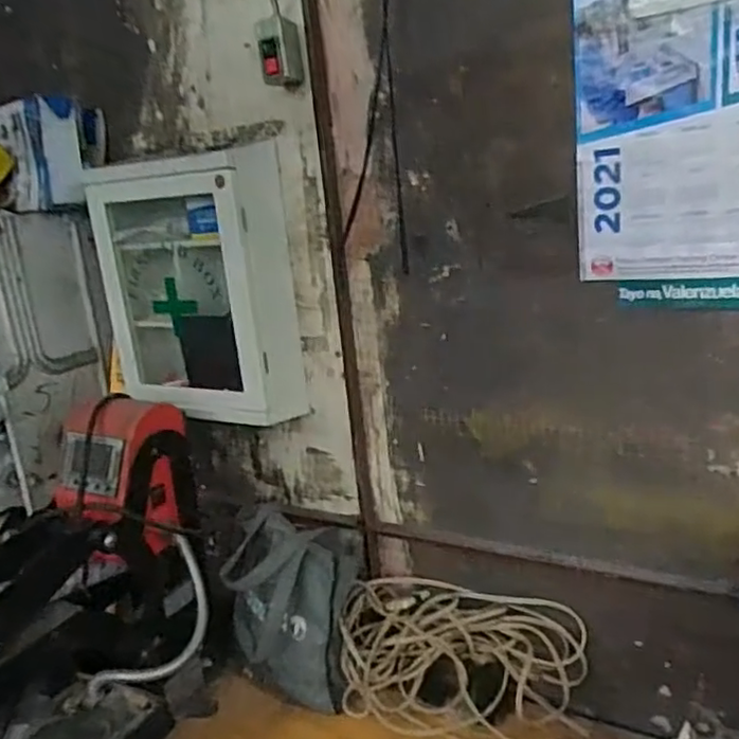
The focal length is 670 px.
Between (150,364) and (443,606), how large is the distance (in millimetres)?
608

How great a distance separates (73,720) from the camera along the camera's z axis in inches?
33.14

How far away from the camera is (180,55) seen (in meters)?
1.034

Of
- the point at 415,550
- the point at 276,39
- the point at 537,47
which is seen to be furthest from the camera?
the point at 415,550

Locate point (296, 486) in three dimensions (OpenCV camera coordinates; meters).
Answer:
(-0.126, 0.203, 1.173)

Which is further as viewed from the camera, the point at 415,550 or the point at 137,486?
the point at 415,550

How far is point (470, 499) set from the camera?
1018 mm

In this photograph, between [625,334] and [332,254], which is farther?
[332,254]

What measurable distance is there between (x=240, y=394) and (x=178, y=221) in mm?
277

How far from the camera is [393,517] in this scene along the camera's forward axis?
108.2 cm

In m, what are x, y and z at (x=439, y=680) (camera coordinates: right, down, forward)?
(0.107, 0.474, 1.028)

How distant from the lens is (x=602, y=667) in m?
0.971

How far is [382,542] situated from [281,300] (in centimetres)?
42.3

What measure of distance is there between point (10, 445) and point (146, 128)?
0.549 meters

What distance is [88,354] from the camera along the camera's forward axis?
47.16 inches

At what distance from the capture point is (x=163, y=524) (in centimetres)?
101.3

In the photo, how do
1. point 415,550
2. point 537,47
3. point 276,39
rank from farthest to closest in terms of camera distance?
point 415,550
point 276,39
point 537,47

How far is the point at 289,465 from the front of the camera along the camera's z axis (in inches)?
46.06

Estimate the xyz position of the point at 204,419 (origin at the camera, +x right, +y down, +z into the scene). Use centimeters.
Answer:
(-28.5, 8.7, 116.5)

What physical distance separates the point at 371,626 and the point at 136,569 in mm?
384

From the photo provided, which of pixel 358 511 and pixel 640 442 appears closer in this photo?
pixel 640 442

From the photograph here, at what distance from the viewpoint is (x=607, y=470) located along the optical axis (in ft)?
2.922

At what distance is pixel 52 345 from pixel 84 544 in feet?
1.185
